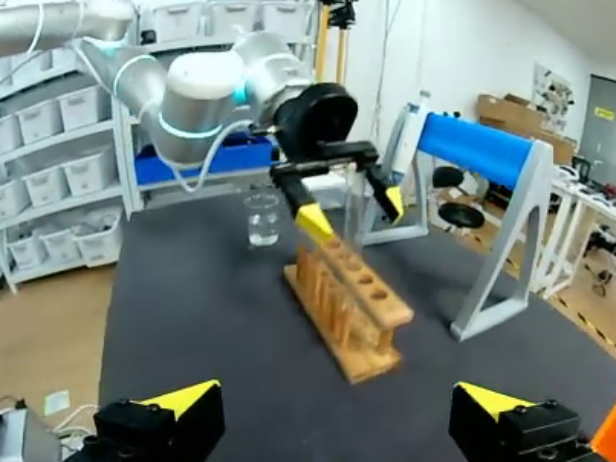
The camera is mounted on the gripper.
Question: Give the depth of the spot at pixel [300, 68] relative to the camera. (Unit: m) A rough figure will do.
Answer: 0.41 meters

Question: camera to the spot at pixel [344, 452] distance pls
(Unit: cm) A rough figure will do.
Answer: 25 centimeters

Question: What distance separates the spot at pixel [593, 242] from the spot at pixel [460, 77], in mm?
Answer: 2172 millimeters

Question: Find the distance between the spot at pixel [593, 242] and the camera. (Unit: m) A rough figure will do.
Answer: 2.22 meters

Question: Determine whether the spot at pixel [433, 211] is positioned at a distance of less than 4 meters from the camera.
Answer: yep

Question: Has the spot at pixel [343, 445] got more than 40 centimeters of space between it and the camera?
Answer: nope

